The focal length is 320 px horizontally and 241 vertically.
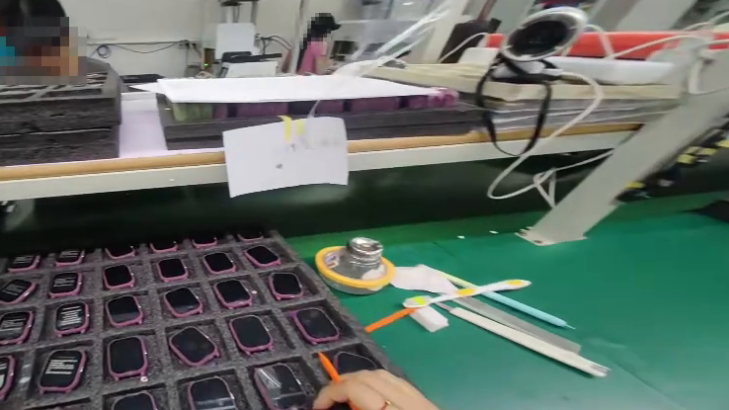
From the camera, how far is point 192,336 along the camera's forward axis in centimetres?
30.7

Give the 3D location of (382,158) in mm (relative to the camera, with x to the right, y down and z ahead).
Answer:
(20, -81, 487)

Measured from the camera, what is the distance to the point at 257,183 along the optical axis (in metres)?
0.350

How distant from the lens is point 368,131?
0.436 m

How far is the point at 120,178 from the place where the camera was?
25.0 centimetres

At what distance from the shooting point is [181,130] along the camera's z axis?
29.6cm

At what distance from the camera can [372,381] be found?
29.4 cm

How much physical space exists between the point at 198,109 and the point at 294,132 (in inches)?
4.32

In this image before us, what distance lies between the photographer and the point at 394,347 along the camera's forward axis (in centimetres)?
43.5

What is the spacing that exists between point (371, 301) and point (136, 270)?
12.75 inches

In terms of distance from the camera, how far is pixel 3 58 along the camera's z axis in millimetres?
498

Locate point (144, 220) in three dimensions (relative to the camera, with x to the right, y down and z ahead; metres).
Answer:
(-0.432, 0.046, 0.580)

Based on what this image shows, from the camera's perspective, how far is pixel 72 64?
610 mm

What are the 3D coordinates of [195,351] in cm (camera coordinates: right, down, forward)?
(-15.2, 20.3, 29.3)

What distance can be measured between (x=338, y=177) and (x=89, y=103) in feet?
0.912
